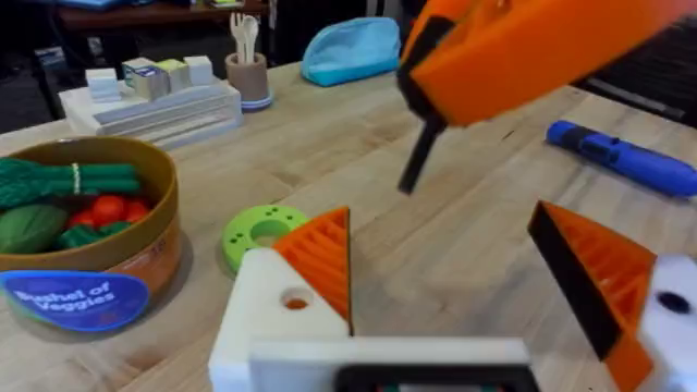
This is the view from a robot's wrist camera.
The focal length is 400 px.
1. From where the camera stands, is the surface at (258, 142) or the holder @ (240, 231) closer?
That's the holder @ (240, 231).
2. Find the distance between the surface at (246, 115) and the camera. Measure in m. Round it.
About 0.59 meters.
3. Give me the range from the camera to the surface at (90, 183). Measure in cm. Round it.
31 centimeters or so.
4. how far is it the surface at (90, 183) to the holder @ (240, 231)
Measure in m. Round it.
Best guess: 0.13 meters.
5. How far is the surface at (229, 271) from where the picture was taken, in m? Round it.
Close to 0.36 meters.
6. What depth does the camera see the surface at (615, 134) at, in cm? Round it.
Approximately 68 centimeters.
